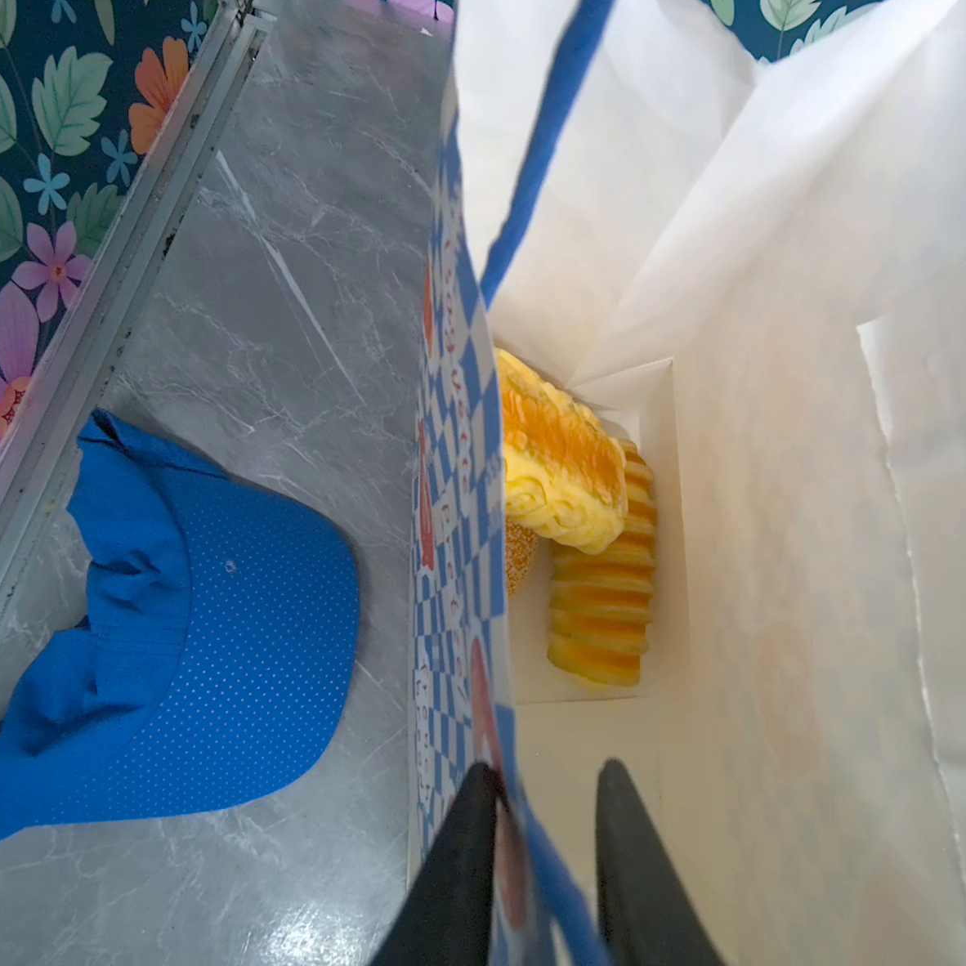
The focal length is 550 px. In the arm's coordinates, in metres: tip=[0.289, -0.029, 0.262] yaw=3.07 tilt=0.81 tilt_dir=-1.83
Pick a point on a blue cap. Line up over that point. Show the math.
Blue cap: pixel (179, 632)
Spot straight below the gripper: (464, 714)
Error right in the image ≈ -0.146 m
Error up in the image ≈ 0.042 m
Image right, in the arm's axes = (cos(yaw), sin(yaw)) = (cos(3.07), sin(3.07)) = (-0.997, 0.072)
Image up, in the arm's axes = (-sin(yaw), cos(yaw)) = (-0.072, -0.997)
Move = error right × image right + error up × image up = -0.146 × (-0.997, 0.072) + 0.042 × (-0.072, -0.997) = (0.143, -0.052) m
New position = tip + move = (0.289, -0.029) + (0.143, -0.052) = (0.432, -0.081) m
Distance to move = √(0.143² + (-0.052)²) = 0.152 m
Already lined up (within 0.02 m)? 0.152 ≥ 0.02, so no
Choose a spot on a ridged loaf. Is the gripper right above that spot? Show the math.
Ridged loaf: pixel (561, 460)
Spot straight below the gripper: (464, 714)
Error right in the image ≈ 0.033 m
Error up in the image ≈ 0.109 m
Image right, in the arm's axes = (cos(yaw), sin(yaw)) = (cos(3.07), sin(3.07)) = (-0.997, 0.072)
Image up, in the arm's axes = (-sin(yaw), cos(yaw)) = (-0.072, -0.997)
Move = error right × image right + error up × image up = 0.033 × (-0.997, 0.072) + 0.109 × (-0.072, -0.997) = (-0.041, -0.106) m
New position = tip + move = (0.289, -0.029) + (-0.041, -0.106) = (0.248, -0.135) m
Distance to move = √((-0.041)² + (-0.106)²) = 0.114 m
Lined up (within 0.02 m)? 0.114 ≥ 0.02, so no
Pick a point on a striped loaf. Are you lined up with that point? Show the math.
Striped loaf: pixel (604, 605)
Spot straight below the gripper: (464, 714)
Error right in the image ≈ 0.070 m
Error up in the image ≈ 0.054 m
Image right, in the arm's axes = (cos(yaw), sin(yaw)) = (cos(3.07), sin(3.07)) = (-0.997, 0.072)
Image up, in the arm's axes = (-sin(yaw), cos(yaw)) = (-0.072, -0.997)
Move = error right × image right + error up × image up = 0.070 × (-0.997, 0.072) + 0.054 × (-0.072, -0.997) = (-0.074, -0.049) m
New position = tip + move = (0.289, -0.029) + (-0.074, -0.049) = (0.215, -0.078) m
Distance to move = √((-0.074)² + (-0.049)²) = 0.089 m
Lined up (within 0.02 m)? 0.089 ≥ 0.02, so no
